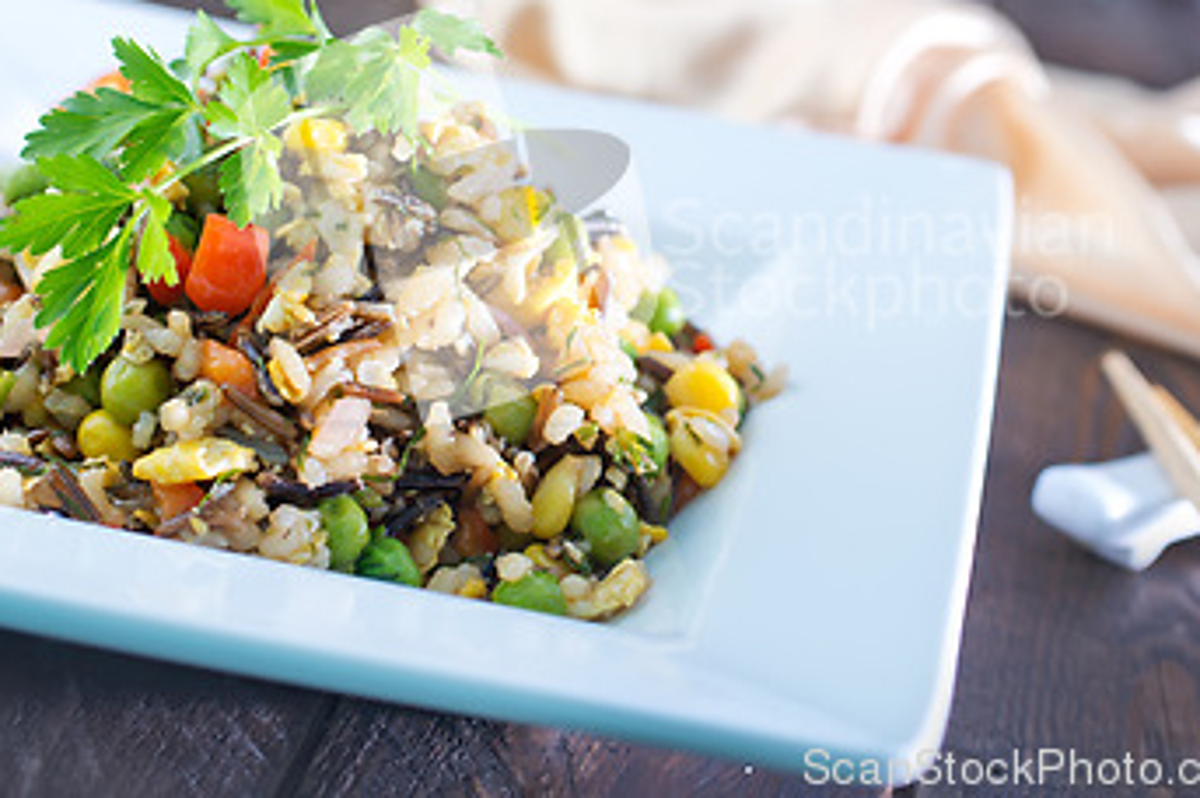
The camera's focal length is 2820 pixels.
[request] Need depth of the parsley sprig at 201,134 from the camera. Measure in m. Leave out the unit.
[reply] 0.462
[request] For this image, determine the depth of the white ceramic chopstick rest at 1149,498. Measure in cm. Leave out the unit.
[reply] 50.9
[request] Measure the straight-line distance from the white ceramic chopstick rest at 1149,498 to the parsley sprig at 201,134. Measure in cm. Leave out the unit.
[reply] 18.2
